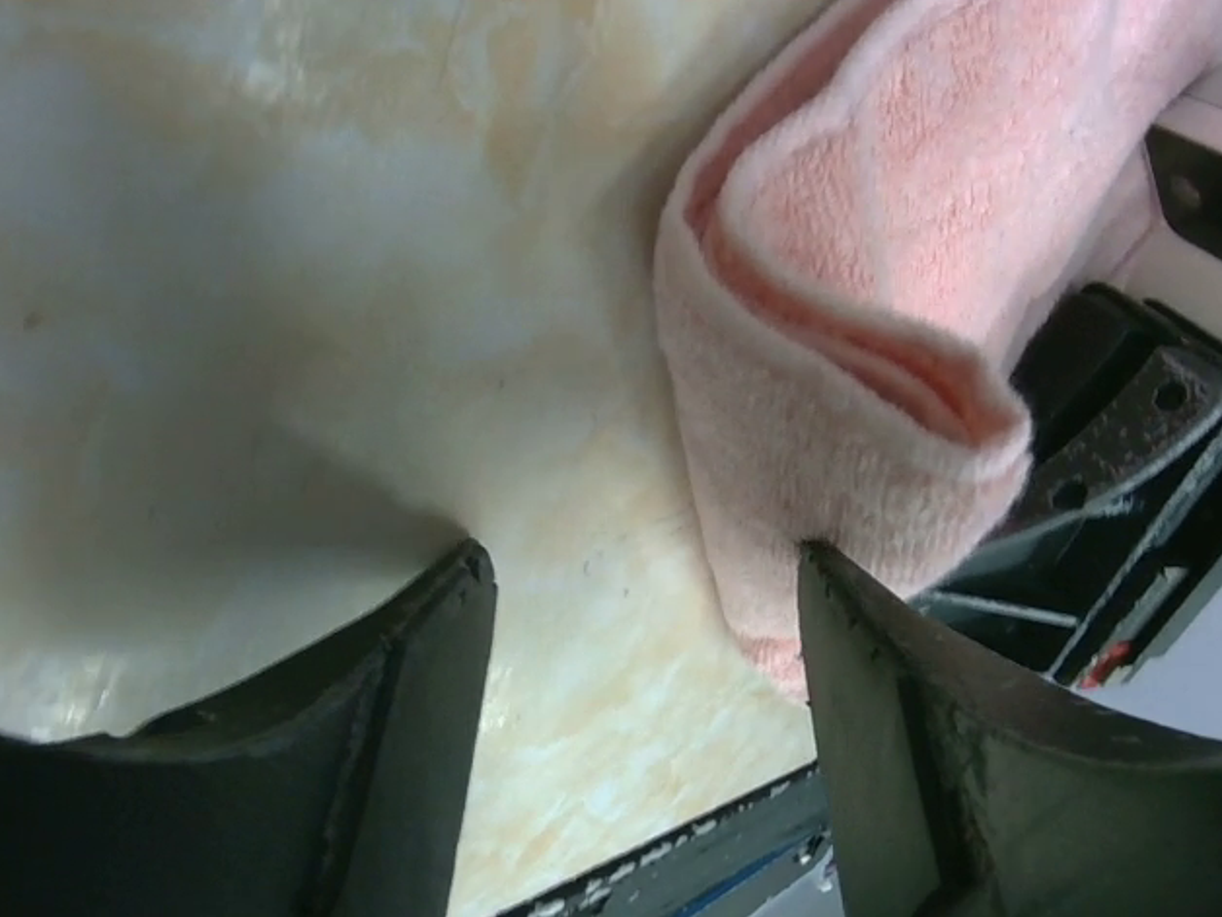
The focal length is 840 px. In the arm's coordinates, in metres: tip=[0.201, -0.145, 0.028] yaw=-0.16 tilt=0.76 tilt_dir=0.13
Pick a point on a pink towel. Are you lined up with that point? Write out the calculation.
Pink towel: at (913, 182)
Spot straight below the gripper: (568, 502)
Offset right in the image ≈ 0.068 m
Offset up in the image ≈ 0.051 m
Image right, in the arm's axes = (cos(yaw), sin(yaw)) = (cos(-0.16), sin(-0.16)) = (0.987, -0.159)
Image up, in the arm's axes = (-sin(yaw), cos(yaw)) = (0.159, 0.987)
Move = offset right × image right + offset up × image up = 0.068 × (0.987, -0.159) + 0.051 × (0.159, 0.987) = (0.075, 0.040) m
New position = tip + move = (0.201, -0.145) + (0.075, 0.040) = (0.276, -0.105) m
Distance to move = √(0.075² + 0.040²) = 0.085 m
Lined up (within 0.02 m)? 0.085 ≥ 0.02, so no
